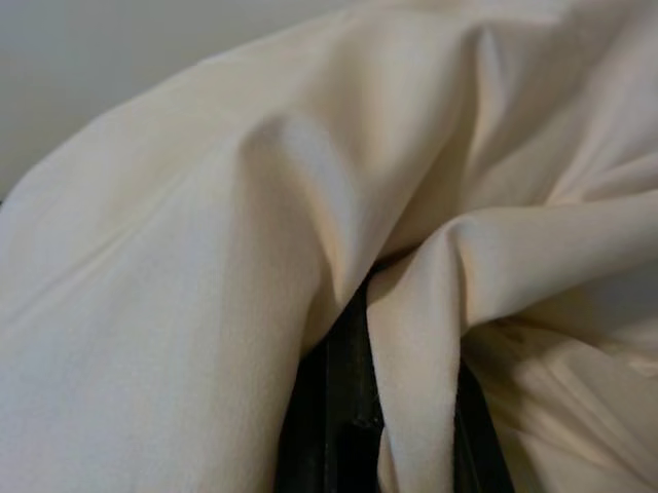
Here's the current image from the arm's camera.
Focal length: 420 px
The camera is separated from the spot at (300, 193) by 7.3 cm.
Relative to the camera, the pillow at (207, 258) sits at a depth of 6.6 cm.
The direct distance between the pillow at (207, 258) and the spot at (609, 123) works out to 10.2 cm.
The spot at (607, 265) has a depth from the camera of 7.5 cm.
The spot at (609, 123) lies at roughly 10.4 cm from the camera.
